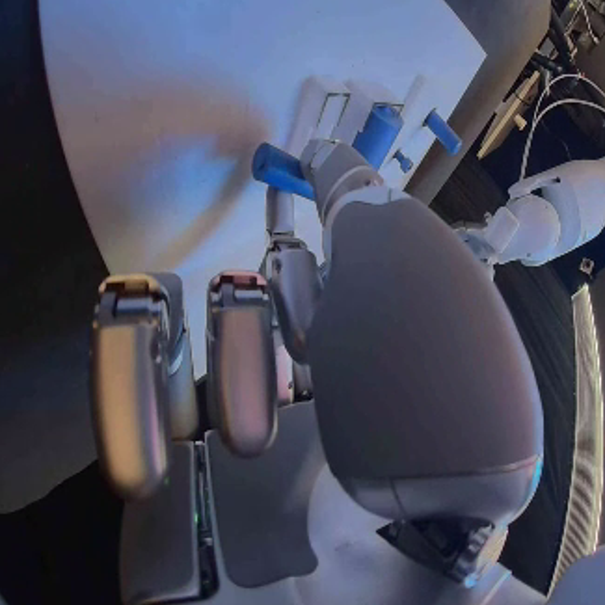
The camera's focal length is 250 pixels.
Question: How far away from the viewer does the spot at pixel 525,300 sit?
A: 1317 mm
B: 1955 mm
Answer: A: 1317 mm

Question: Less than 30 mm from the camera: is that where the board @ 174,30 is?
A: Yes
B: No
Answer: B: No

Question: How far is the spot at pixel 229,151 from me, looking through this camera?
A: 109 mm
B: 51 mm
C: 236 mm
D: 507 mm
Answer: A: 109 mm

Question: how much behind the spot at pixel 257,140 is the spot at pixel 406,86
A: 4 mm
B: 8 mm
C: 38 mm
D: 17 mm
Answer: C: 38 mm

